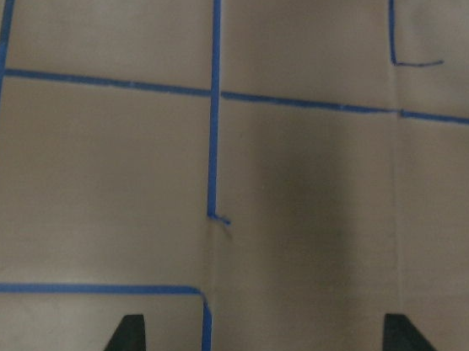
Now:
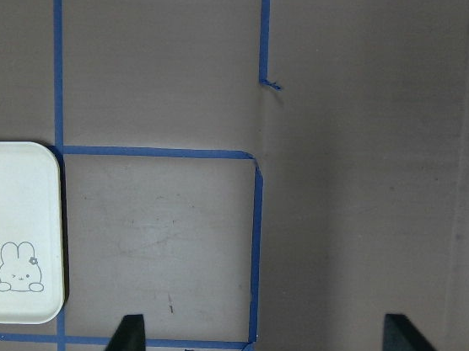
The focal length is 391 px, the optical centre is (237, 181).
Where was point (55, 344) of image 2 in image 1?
out of view
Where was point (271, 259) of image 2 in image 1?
out of view
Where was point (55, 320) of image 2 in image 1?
out of view
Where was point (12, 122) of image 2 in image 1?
out of view
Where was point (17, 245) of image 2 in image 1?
out of view
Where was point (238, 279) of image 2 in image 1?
out of view
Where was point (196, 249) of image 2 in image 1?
out of view
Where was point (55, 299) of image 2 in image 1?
out of view
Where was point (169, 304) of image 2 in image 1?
out of view
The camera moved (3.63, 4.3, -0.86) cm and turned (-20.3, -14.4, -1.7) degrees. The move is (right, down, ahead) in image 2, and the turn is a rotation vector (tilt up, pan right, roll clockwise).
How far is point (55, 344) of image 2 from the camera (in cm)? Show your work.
Match in image 1: out of view, so can't triangulate
Estimated depth ≈ 49.4 cm
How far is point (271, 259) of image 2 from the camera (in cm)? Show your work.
Match in image 1: out of view, so can't triangulate
Estimated depth ≈ 48.0 cm
